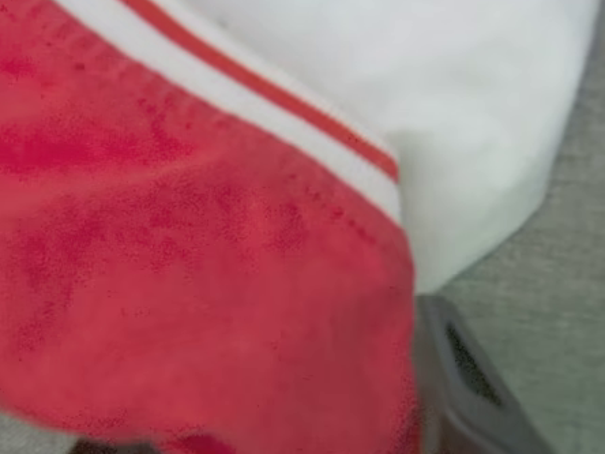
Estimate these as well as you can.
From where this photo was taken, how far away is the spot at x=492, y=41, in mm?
The depth is 109 mm.

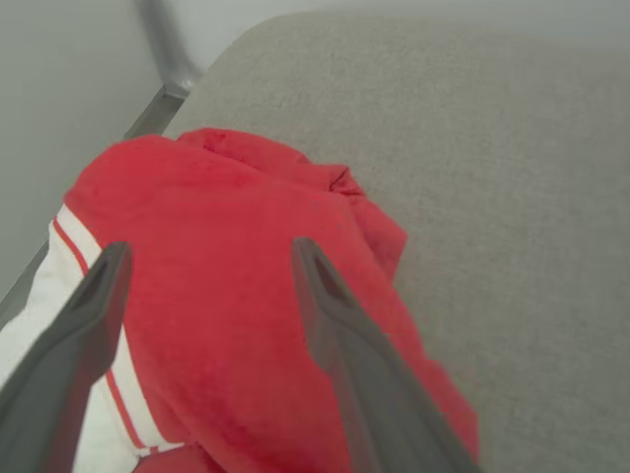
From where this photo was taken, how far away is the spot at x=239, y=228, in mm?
The depth is 193 mm.

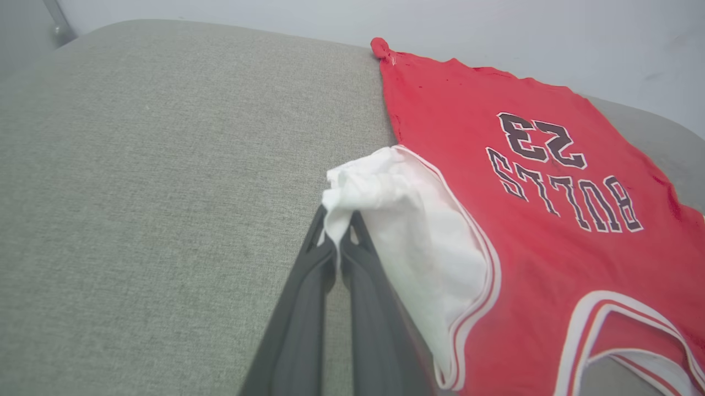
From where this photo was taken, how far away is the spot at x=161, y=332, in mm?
The depth is 148 mm.

